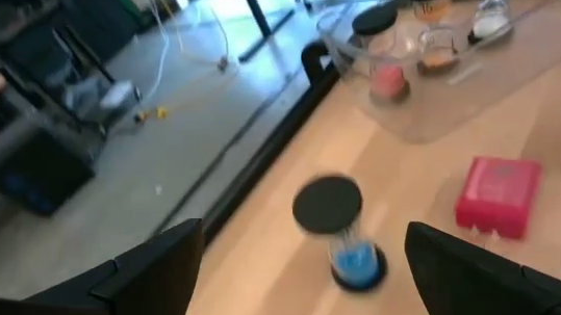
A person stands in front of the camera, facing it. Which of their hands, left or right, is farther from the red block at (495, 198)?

right

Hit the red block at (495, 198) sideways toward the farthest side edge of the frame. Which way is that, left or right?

left

